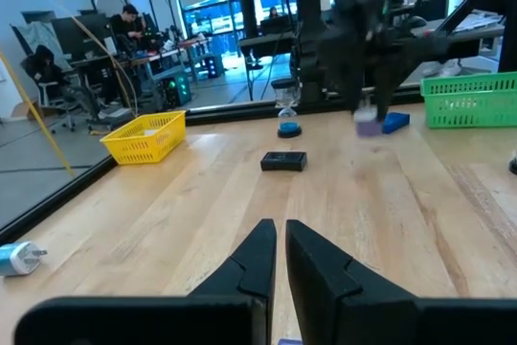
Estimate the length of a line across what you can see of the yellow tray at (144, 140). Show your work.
Physical size ≈ 15.6 cm
Edges: (104, 144), (185, 134)
Size in the image = √((185 - 104)² + (144 - 134)²) = 82 px
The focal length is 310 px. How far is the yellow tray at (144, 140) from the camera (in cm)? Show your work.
Distance = focal length · physical size / size in the image = 310 · 15.6 / 82 = 59.0 cm
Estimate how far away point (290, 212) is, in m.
0.349
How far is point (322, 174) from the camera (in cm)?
41.3
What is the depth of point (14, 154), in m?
4.033
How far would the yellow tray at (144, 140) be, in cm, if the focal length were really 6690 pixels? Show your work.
Distance = focal length · physical size / size in the image = 6690 · 15.6 / 82 = 1272.7 cm
